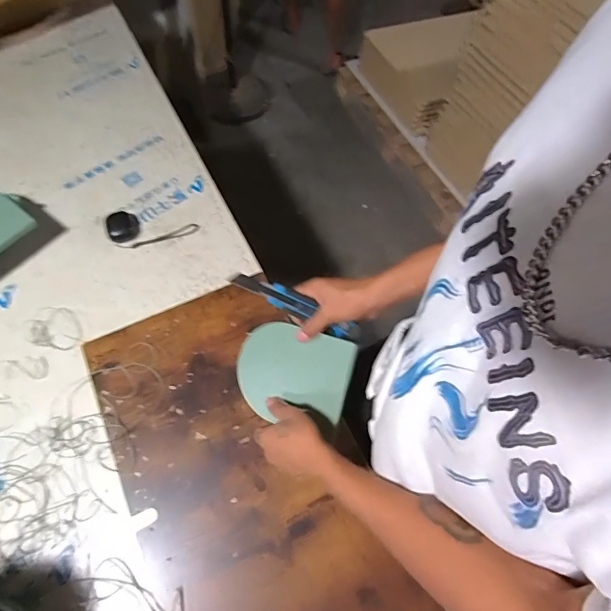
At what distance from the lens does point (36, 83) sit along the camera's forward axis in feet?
3.061

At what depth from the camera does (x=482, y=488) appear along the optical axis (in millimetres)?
274

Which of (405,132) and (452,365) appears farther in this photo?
(405,132)

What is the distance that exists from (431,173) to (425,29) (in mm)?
810

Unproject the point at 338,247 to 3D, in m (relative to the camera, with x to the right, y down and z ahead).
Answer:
(0.153, -0.277, 1.907)

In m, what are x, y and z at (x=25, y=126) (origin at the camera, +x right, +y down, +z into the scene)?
(-0.626, -0.400, 0.876)

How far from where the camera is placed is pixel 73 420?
1.918 feet

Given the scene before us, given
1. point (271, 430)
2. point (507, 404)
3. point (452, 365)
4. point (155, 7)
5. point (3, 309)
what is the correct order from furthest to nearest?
point (155, 7)
point (3, 309)
point (271, 430)
point (452, 365)
point (507, 404)

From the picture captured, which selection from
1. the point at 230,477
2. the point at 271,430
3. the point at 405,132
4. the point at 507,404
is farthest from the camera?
the point at 405,132

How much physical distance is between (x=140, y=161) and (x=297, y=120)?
1562 mm

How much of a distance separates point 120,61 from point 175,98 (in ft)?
3.670

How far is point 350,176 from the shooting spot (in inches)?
77.94

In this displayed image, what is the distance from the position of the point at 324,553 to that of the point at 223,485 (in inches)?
6.34

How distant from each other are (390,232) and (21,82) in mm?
1475

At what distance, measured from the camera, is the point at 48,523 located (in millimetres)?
525

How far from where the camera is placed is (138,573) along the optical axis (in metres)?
0.510

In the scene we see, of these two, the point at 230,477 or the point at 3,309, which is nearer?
the point at 230,477

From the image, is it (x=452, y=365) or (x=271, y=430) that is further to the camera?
(x=271, y=430)

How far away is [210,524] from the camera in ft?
1.774

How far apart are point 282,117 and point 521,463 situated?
2324 mm

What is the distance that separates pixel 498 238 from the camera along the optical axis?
0.837 feet

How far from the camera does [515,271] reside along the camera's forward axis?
0.236 meters

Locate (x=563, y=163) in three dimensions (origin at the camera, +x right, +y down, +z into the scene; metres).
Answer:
(0.138, -0.076, 0.219)
